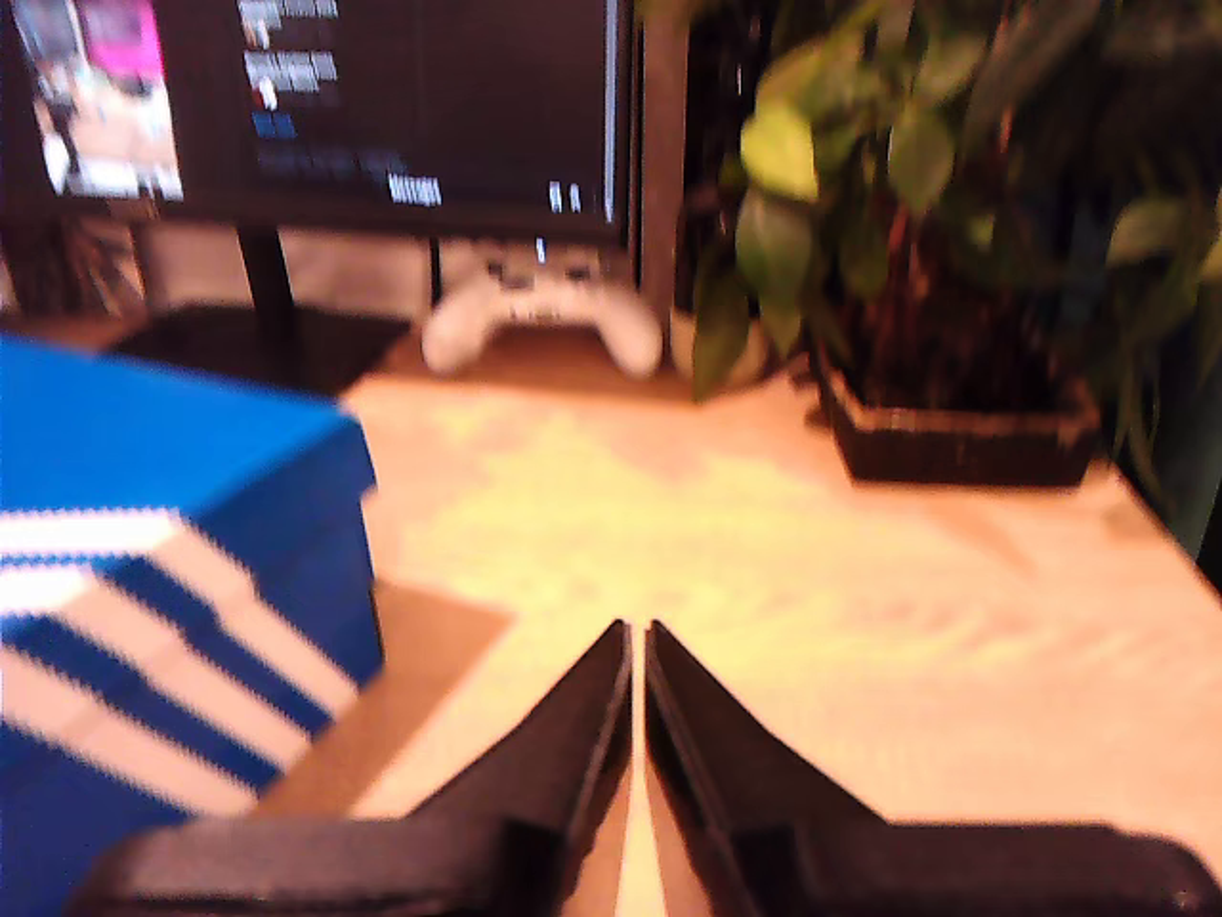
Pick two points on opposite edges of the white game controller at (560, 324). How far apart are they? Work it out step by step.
Actual span ≈ 15.4 cm
Edge pixels: (426, 322), (659, 327)
Apparent span = √((659 - 426)² + (327 - 322)²) = 233 px
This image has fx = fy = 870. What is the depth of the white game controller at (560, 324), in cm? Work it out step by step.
Distance from the camera = focal length · actual span / apparent span = 870 · 15.4 / 233 = 57.5 cm
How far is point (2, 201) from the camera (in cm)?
50.2
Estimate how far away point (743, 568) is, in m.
0.391
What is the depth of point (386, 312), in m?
0.653
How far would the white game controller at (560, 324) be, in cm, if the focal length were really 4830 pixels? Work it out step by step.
Distance from the camera = focal length · actual span / apparent span = 4830 · 15.4 / 233 = 319.2 cm
